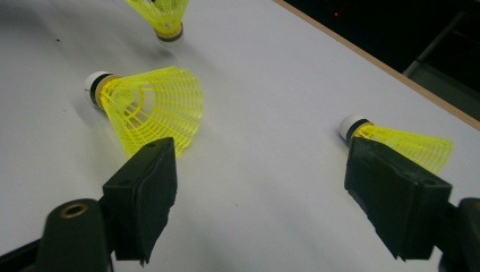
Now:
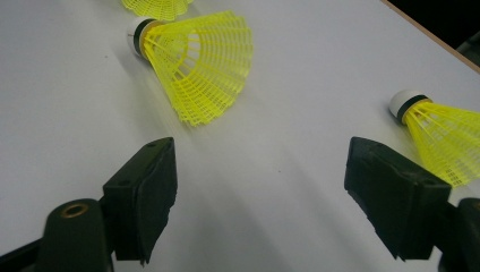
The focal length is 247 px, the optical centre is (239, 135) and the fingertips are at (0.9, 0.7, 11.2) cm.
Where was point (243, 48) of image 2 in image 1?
[194, 93]
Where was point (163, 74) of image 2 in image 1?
[121, 122]
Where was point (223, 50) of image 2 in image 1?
[176, 97]
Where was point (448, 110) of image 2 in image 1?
[385, 131]
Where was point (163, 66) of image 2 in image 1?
[121, 115]
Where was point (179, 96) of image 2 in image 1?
[137, 142]
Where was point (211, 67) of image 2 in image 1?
[167, 112]
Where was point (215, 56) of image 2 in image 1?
[170, 102]
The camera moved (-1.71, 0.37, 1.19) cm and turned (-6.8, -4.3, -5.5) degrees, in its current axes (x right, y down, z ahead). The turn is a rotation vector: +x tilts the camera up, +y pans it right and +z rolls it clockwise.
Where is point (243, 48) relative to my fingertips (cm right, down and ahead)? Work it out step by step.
In image 1: (194, 93)
Lens distortion: small
Without the rotation = (194, 93) rotated by (6.8, 4.3, 5.5) degrees = (218, 59)
Parallax in x = 218 - 243 = -25 px
Pixels from centre = 218 - 239 = -21 px
Depth = (focal length * move right - pixels from centre * move ahead) / parallax = (247 * (-1.71) - (-21) * 1.19) / (-25) = (-422.37 - (-24.99)) / (-25) = -397.38 / (-25) = 15.9 cm
Right of the camera = (x - centre x) * depth / focal length = (243 - 239) * 15.9 / 247 = 0.3 cm
Down from the camera = (y - centre y) * depth / focal length = (48 - 135) * 15.9 / 247 = -5.6 cm
From the fingertips = (right, down, depth) - fingertips = (0.3, -5.6, 15.9) - (0.9, 0.7, 11.2) = (-0.6, -6.3, 4.7) cm
If I closed now, would that point be between the fingertips? no
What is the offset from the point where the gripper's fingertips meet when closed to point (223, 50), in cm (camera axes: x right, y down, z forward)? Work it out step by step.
In image 1: (176, 97)
Lens distortion: small
Without the rotation = (176, 97) rotated by (6.8, 4.3, 5.5) degrees = (199, 62)
Parallax in x = 199 - 223 = -24 px
Pixels from centre = 199 - 239 = -40 px
Depth = (focal length * move right - pixels from centre * move ahead) / parallax = (247 * (-1.71) - (-40) * 1.19) / (-24) = (-422.37 - (-47.6)) / (-24) = -374.77 / (-24) = 15.6 cm
Right of the camera = (x - centre x) * depth / focal length = (223 - 239) * 15.6 / 247 = -1.0 cm
Down from the camera = (y - centre y) * depth / focal length = (50 - 135) * 15.6 / 247 = -5.4 cm
From the fingertips = (right, down, depth) - fingertips = (-1.0, -5.4, 15.6) - (0.9, 0.7, 11.2) = (-1.9, -6.1, 4.4) cm
If I closed now, would that point be between the fingertips? no
